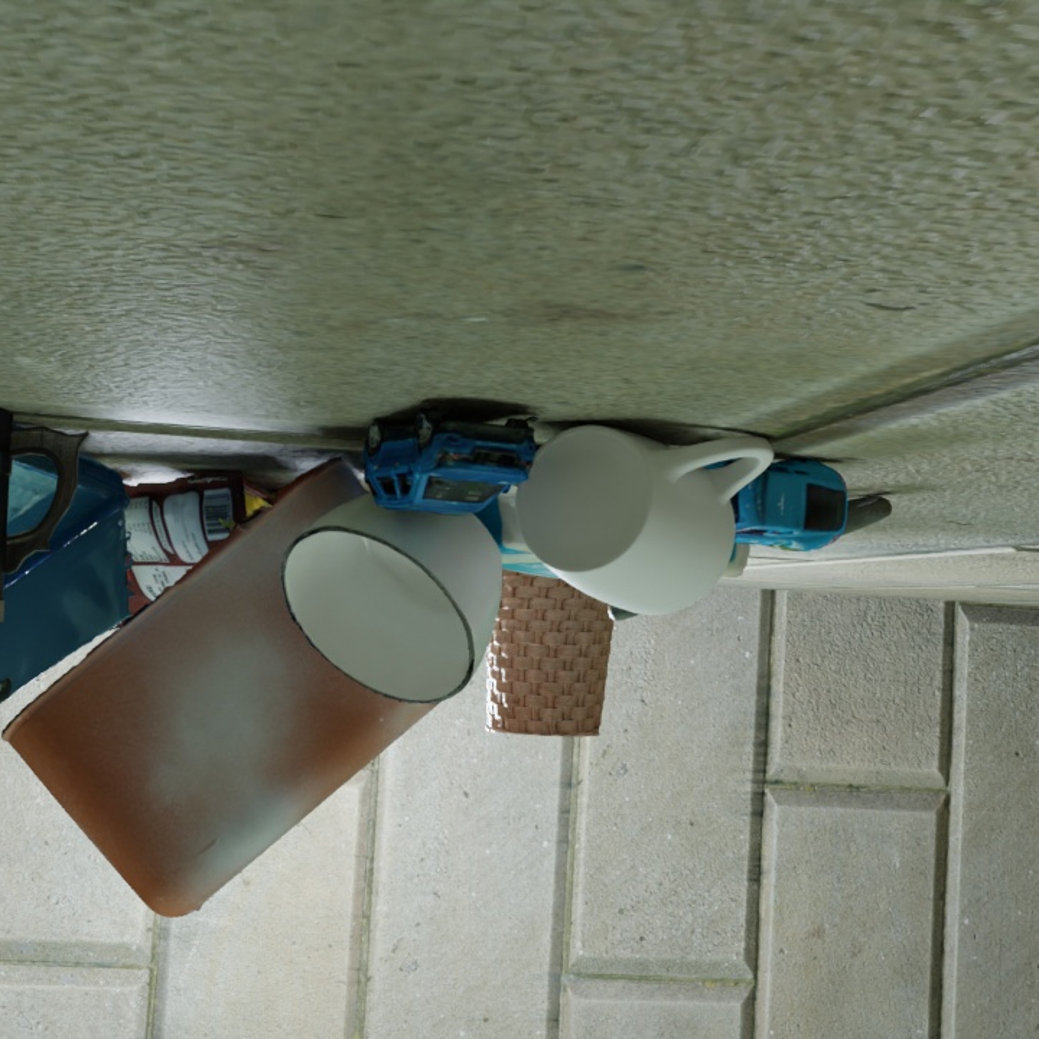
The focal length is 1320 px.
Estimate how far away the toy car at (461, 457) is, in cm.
60.4
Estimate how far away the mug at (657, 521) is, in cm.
61.3
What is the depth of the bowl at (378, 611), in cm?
69.4
